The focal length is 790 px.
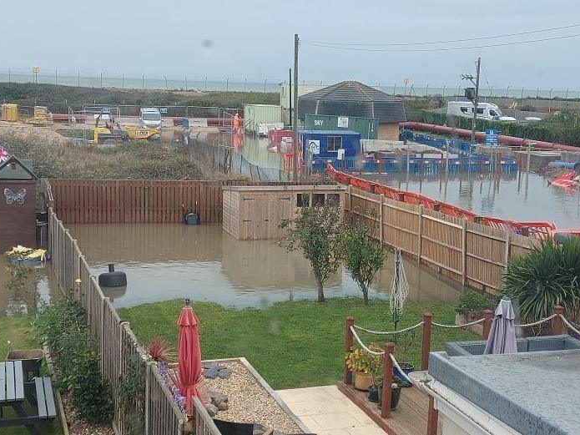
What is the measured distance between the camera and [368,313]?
1720cm

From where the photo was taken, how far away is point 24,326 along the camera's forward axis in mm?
15697

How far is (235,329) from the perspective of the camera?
51.2ft

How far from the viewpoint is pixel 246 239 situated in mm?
26176

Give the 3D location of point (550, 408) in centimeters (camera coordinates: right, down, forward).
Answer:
(193, 142, 583)

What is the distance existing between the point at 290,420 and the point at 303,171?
2786 cm

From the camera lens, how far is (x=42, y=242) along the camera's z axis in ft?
77.0

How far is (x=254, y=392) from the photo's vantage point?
11.8 meters

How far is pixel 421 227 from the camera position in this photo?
2240cm

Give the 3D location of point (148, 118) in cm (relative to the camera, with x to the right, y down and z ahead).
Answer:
(-1134, -799, 6393)

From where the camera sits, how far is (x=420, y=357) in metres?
13.9

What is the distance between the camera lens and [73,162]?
123 ft

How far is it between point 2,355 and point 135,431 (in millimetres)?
5583

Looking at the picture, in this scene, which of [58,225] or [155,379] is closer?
[155,379]

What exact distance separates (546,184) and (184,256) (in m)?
25.1

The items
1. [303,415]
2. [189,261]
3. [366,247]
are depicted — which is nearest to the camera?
[303,415]

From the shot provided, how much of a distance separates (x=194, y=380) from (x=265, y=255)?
15.0 meters

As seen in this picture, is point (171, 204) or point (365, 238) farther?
point (171, 204)

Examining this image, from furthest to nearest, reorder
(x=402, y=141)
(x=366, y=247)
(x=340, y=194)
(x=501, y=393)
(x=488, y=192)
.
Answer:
(x=402, y=141) > (x=488, y=192) > (x=340, y=194) > (x=366, y=247) > (x=501, y=393)

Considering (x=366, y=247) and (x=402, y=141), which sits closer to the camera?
(x=366, y=247)

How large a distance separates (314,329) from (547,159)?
124 feet

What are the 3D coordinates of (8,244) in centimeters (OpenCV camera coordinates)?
(-816, 78, 2317)

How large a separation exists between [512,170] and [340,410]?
37204 millimetres
